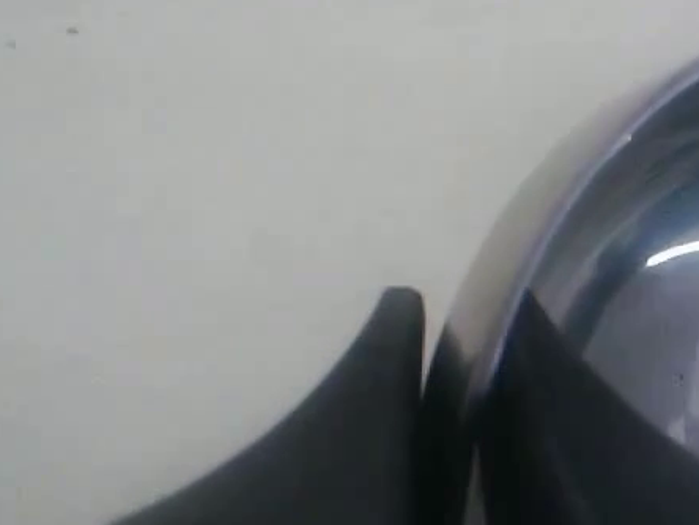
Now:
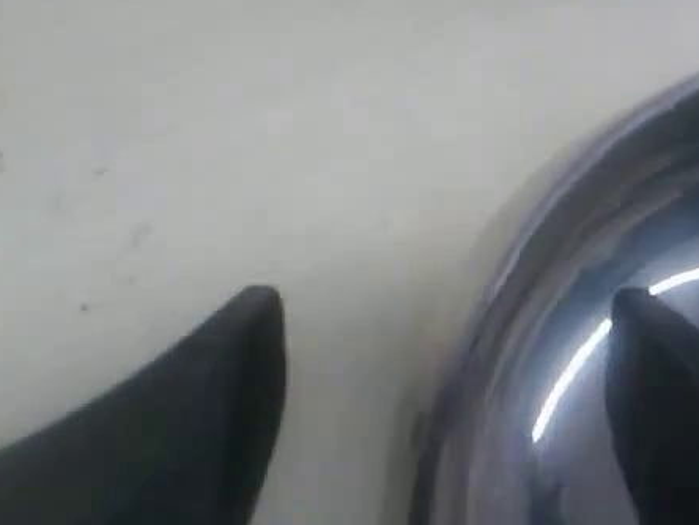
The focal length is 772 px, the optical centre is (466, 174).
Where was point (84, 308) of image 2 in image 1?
out of view
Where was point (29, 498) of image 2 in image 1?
on the gripper
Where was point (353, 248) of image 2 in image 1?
out of view
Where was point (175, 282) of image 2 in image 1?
out of view
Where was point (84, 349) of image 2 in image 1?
out of view
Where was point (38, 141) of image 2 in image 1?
out of view
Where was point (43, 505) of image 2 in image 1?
on the gripper
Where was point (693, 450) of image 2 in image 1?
on the gripper
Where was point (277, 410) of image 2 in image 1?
on the gripper
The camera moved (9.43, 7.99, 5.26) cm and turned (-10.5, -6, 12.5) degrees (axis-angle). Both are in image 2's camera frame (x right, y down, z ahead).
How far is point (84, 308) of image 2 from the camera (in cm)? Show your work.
Match in image 1: out of view, so can't triangulate
Estimated depth ≈ 14.1 cm
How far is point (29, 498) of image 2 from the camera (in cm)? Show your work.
Match in image 1: it moves with the camera, so can't triangulate
Estimated depth ≈ 6.3 cm
